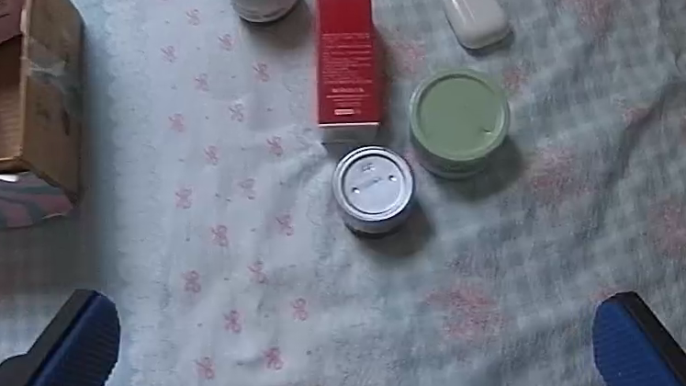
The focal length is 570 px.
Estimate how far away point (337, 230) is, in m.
0.380
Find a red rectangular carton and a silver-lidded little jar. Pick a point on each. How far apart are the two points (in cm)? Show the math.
Red rectangular carton: at (348, 69), depth ≈ 38.2 cm
Silver-lidded little jar: at (375, 192), depth ≈ 35.3 cm
Difference in the image plane ≈ 8.2 cm
Depth difference = 38.2 - 35.3 = 2.9 cm
Total distance = √(difference in the image plane² + depth difference²) = √(8.2² + 2.9²) = 8.7 cm
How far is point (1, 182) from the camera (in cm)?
30.7
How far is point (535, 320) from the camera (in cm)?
34.5
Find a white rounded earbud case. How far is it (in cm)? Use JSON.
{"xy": [476, 13], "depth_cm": 41.6}
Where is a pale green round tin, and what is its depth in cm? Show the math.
Pixel: (460, 120)
Opposite edges: (458, 72), (458, 178)
Apparent span = 178 - 72 = 106 px
Real span ≈ 7.2 cm
Depth = focal length × real span / apparent span = 570 × 7.2 / 106 = 38.7 cm
